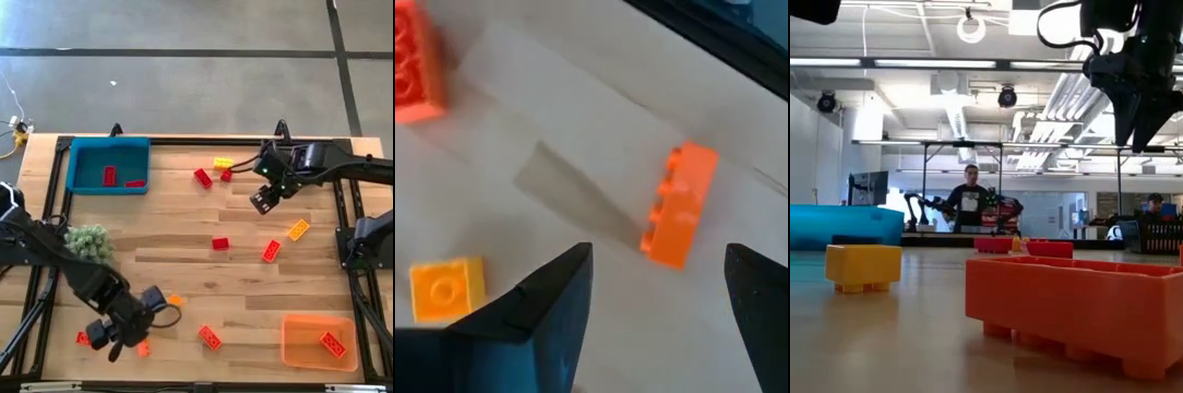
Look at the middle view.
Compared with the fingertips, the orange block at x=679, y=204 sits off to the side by 1.4 cm to the right.
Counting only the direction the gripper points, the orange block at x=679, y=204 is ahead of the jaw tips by 7.8 cm.
